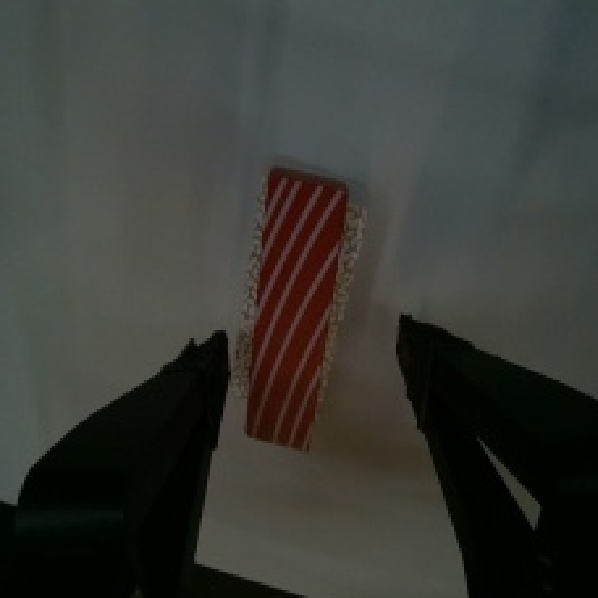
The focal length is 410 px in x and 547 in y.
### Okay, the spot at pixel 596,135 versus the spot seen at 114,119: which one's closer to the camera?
spot at pixel 596,135

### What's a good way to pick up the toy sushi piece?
Grip it gently across its long sides.

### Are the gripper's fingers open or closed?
The gripper is open, with a clear gap between its two fingers.

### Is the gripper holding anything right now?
No, it doesn't appear to be holding anything.

